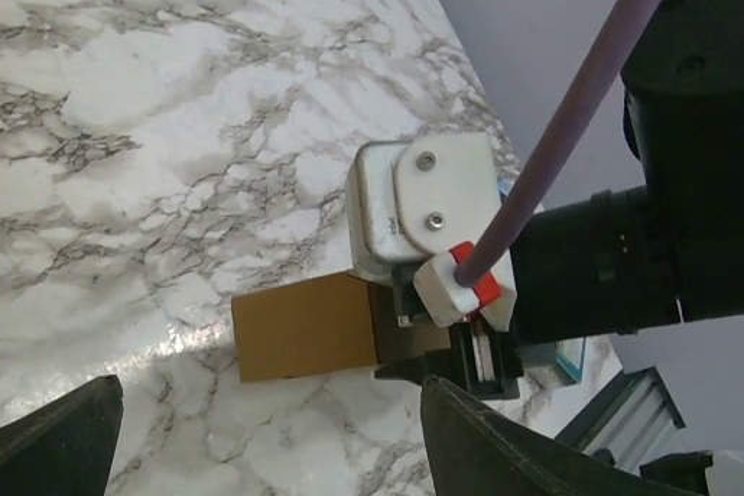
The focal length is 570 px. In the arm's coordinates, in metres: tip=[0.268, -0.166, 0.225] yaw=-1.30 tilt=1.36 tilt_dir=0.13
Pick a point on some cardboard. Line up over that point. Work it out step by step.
Cardboard: pixel (328, 324)
Going straight down, the gripper lands at: (64, 491)
Error right in the picture ≈ 0.094 m
Error up in the picture ≈ 0.079 m
Picture right, in the arm's axes = (cos(yaw), sin(yaw)) = (cos(-1.30), sin(-1.30)) = (0.267, -0.964)
Picture up, in the arm's axes = (-sin(yaw), cos(yaw)) = (0.964, 0.267)
Move = error right × picture right + error up × picture up = 0.094 × (0.267, -0.964) + 0.079 × (0.964, 0.267) = (0.101, -0.070) m
New position = tip + move = (0.268, -0.166) + (0.101, -0.070) = (0.369, -0.236) m
Distance to move = √(0.101² + (-0.070)²) = 0.123 m
Already lined up (within 0.02 m)? 0.123 ≥ 0.02, so no
